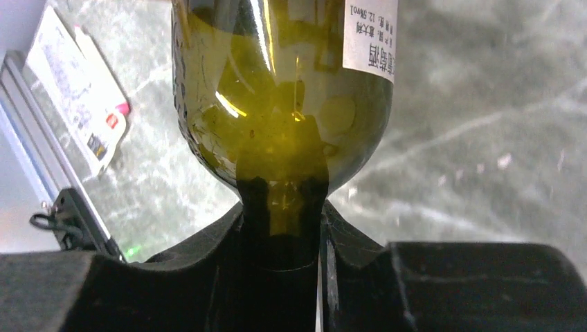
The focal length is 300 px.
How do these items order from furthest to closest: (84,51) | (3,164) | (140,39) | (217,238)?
(3,164) → (84,51) → (140,39) → (217,238)

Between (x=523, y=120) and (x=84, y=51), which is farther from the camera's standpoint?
(x=84, y=51)

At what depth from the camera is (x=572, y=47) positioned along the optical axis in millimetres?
135

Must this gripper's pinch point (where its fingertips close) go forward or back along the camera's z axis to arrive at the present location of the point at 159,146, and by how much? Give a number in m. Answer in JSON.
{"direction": "forward", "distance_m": 0.119}

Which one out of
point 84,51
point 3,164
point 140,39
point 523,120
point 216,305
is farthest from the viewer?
point 3,164

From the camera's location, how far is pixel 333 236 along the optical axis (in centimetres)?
8.9

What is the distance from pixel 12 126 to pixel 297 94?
0.487 m

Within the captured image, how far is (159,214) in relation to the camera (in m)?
0.280

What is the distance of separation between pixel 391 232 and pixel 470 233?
4.2cm

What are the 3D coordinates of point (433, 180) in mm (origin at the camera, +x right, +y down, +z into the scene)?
(76, 9, 168)

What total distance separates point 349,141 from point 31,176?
1.521 feet

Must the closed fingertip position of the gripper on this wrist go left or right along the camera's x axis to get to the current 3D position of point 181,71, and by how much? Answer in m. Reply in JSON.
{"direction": "left", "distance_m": 0.031}

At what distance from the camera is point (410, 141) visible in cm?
17.1

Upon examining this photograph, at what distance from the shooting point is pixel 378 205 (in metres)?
0.184

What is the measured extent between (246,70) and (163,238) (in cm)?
25.1

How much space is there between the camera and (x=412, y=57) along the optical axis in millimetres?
166

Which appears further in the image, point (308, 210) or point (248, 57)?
point (308, 210)

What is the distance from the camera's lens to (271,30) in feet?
0.243

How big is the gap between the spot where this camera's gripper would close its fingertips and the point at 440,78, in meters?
0.105

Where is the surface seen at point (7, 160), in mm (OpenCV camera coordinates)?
(-400, -6, 408)

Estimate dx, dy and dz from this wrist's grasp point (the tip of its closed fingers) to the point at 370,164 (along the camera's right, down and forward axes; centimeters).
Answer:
(5.0, -1.8, 3.5)

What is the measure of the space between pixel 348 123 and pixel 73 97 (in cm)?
34.9

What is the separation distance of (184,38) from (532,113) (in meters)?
0.158

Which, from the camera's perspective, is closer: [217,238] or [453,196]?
[217,238]

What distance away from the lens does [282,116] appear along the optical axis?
0.080 metres

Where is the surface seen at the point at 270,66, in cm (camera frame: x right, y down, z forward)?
(-0.7, -2.5, 7.6)

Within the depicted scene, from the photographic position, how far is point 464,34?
153 mm
